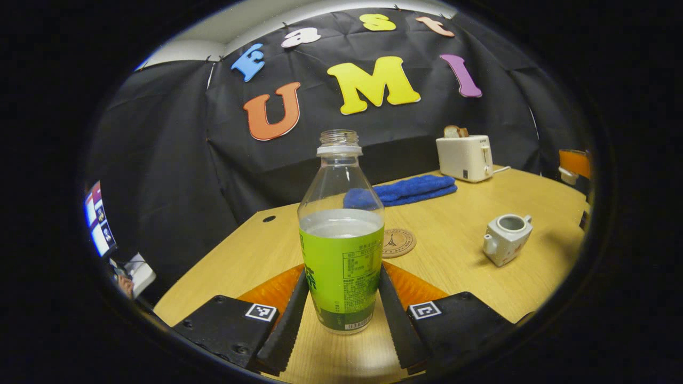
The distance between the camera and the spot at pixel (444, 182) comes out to 0.380 m.
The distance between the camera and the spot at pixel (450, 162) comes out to 0.471 m.
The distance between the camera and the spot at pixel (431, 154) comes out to 0.557 m.
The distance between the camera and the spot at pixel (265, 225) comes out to 0.499 m.
